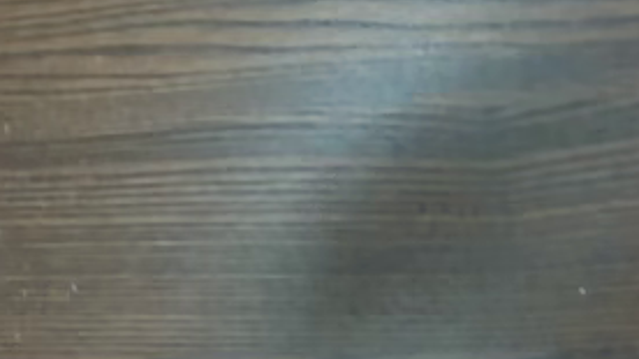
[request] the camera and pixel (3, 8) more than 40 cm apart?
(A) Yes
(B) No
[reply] B
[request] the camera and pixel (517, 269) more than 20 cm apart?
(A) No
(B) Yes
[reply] B
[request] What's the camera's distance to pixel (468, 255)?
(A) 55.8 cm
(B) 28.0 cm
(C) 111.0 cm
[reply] B
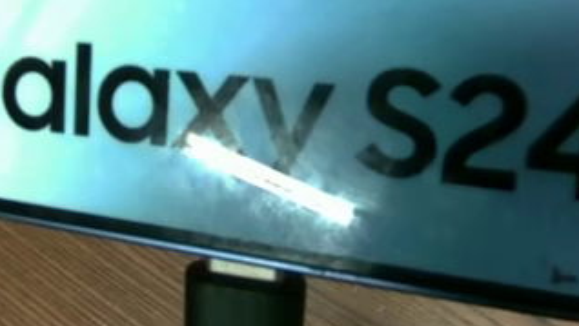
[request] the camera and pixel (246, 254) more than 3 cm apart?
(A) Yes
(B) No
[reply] A
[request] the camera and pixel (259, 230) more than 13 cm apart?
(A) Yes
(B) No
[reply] B
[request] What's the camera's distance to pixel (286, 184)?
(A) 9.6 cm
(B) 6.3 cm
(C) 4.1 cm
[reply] B
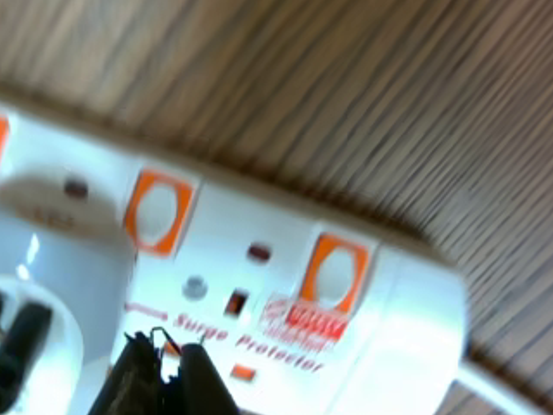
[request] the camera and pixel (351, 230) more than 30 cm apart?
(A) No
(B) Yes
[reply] A
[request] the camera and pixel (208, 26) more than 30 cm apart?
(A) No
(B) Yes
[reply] A
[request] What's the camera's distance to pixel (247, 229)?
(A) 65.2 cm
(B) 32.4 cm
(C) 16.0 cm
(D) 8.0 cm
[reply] C
